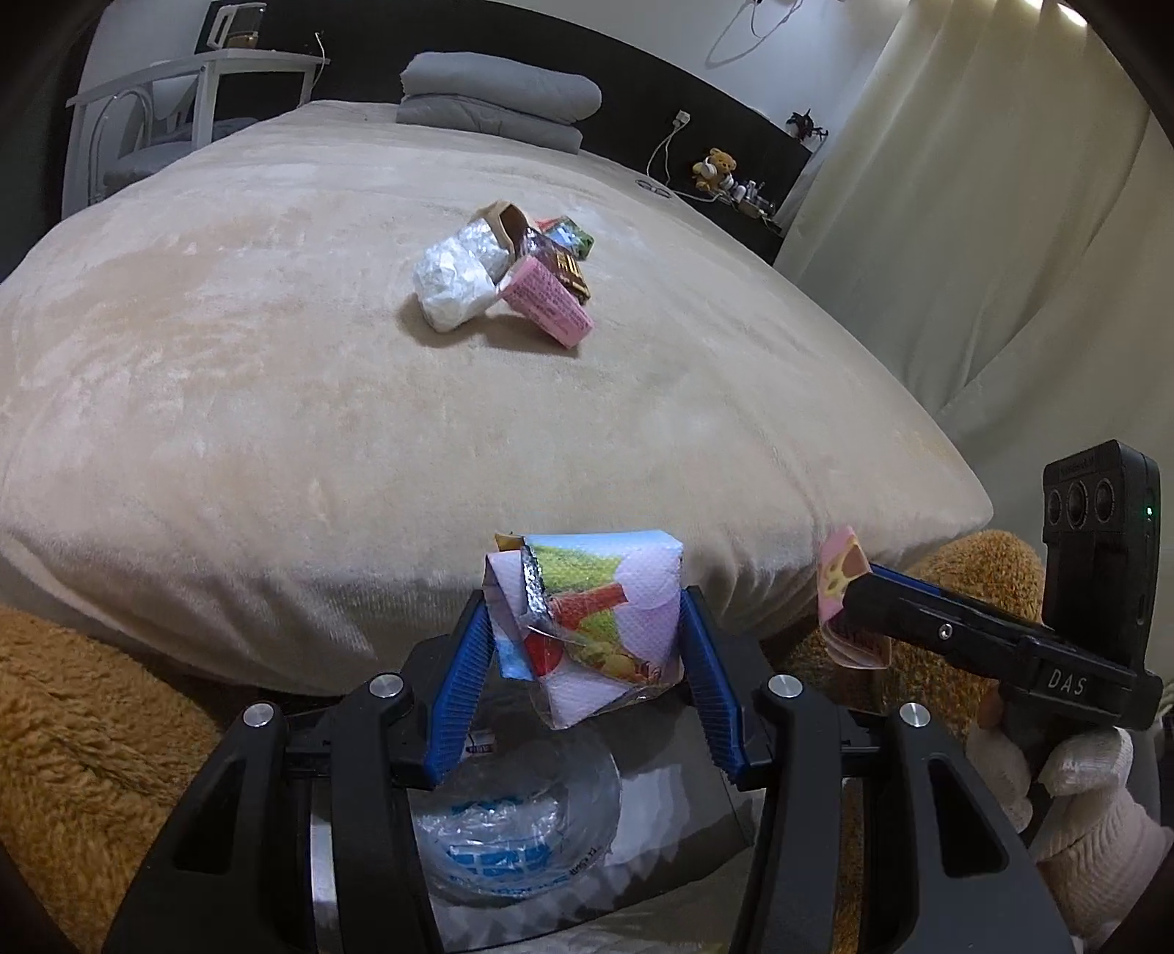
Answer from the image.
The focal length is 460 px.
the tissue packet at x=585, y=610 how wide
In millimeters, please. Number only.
45
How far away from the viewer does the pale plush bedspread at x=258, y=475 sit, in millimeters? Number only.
157
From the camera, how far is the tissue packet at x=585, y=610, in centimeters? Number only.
10.0
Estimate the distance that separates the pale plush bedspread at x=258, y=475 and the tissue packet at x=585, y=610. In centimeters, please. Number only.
15.6
